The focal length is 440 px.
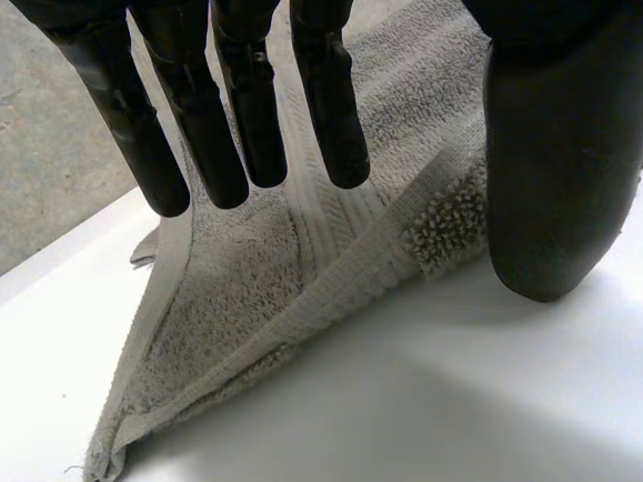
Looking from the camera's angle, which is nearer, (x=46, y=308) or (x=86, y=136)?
(x=46, y=308)

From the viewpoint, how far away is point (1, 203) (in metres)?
0.453

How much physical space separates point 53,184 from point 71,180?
1.8cm

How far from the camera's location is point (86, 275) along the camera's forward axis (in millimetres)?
284

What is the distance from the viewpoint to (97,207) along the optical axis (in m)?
0.506

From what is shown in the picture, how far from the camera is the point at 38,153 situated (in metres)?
0.467

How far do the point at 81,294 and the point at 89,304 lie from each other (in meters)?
0.022

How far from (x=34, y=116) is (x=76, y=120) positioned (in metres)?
0.039

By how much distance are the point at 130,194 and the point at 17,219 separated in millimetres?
117

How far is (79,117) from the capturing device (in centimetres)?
48.6

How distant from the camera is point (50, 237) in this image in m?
0.482

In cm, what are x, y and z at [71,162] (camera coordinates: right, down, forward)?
(-28.1, -8.8, 48.6)

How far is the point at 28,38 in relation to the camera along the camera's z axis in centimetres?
45.1

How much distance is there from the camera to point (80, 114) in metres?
0.486

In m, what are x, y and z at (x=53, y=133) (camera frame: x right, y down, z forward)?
(-0.293, -0.118, 0.473)
